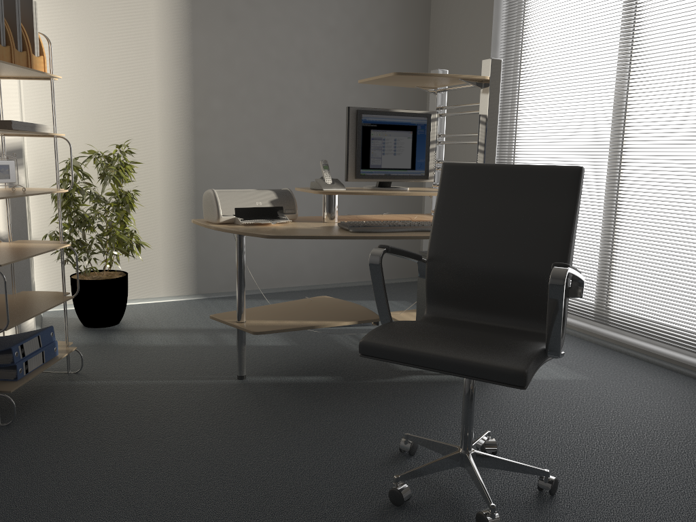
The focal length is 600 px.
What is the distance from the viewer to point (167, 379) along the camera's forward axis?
285cm

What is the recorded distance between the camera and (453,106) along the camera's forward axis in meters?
3.38

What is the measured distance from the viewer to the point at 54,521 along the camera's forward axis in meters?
1.74

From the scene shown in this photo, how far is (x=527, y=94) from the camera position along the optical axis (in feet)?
13.4

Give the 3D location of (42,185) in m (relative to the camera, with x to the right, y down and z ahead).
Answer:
(-1.98, -0.49, 3.90)

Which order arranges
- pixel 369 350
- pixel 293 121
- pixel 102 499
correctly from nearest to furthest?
pixel 369 350 < pixel 102 499 < pixel 293 121

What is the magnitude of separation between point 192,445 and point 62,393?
0.83m

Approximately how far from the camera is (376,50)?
4.78 meters

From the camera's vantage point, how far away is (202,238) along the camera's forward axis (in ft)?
14.5

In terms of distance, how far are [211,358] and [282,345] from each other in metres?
0.42

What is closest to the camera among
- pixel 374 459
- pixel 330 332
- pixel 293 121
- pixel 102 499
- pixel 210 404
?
pixel 102 499

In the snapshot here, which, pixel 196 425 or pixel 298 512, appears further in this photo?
pixel 196 425

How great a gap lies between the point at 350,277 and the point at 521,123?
1802 millimetres

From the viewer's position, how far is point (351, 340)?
3.53 m

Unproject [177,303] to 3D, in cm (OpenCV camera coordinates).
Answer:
(-122, 30, 430)

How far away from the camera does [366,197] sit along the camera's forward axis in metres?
4.96

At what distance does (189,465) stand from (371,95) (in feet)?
11.5

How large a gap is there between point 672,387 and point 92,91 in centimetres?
380

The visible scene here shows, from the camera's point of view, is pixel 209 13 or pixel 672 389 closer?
pixel 672 389

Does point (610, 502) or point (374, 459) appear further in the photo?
point (374, 459)

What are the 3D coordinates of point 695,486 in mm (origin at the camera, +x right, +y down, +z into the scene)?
(1162, 753, 2015)

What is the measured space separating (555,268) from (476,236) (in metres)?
0.48

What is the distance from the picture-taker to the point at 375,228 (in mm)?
2679
